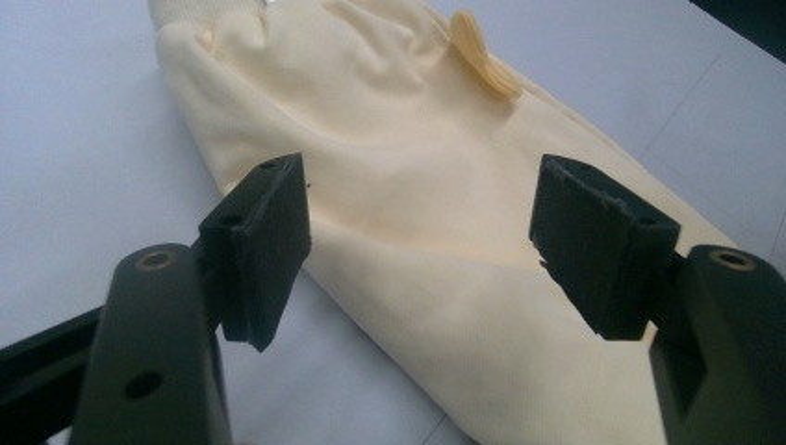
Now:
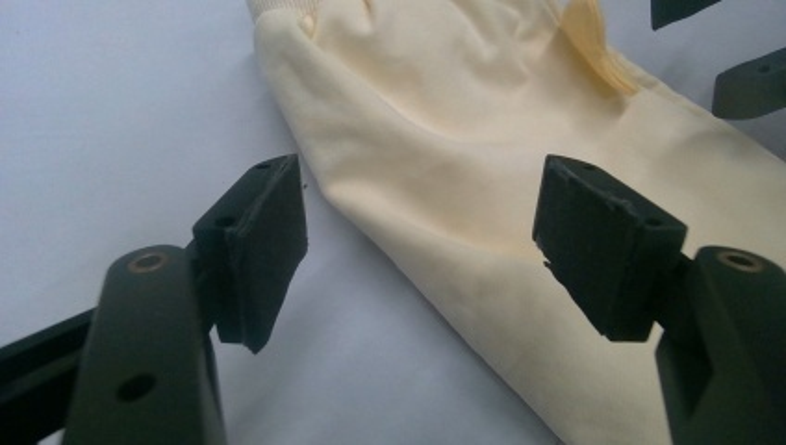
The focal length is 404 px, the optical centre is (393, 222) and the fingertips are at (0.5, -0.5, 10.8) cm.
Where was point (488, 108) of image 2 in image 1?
[383, 115]
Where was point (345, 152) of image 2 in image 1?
[241, 153]
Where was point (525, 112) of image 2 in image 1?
[420, 118]
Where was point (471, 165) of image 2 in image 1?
[370, 169]
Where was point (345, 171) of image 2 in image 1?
[240, 172]
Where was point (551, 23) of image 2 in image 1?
[443, 38]
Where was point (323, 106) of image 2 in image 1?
[218, 112]
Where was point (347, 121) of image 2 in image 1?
[241, 125]
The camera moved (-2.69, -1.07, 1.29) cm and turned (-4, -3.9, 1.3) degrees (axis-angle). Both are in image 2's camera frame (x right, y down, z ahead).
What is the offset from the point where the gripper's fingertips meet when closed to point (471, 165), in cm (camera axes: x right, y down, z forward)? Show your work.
Same point in image 1: (370, 169)
Lens distortion: small
With the camera's turn undone = (370, 169) rotated by (4, 3.9, -1.3) degrees = (396, 140)
Disparity in x = 396 − 471 = -75 px
Pixels from centre = 396 − 393 = 3 px
Depth = (focal length × move right − pixels from centre × move ahead) / disparity = (404 × (-2.69) − 3 × 1.29) / (-75) = (-1086.76 − 3.87) / (-75) = -1090.63 / (-75) = 14.5 cm
Right of the camera = (x − centre x) × depth / focal length = (471 − 393) × 14.5 / 404 = 2.8 cm
Down from the camera = (y − centre y) × depth / focal length = (165 − 222) × 14.5 / 404 = -2.0 cm
Offset = (right, down, depth) − fingertips = (2.8, -2.0, 14.5) − (0.5, -0.5, 10.8) = (2.3, -1.5, 3.7) cm
Would closing now pinch that exact spot? no
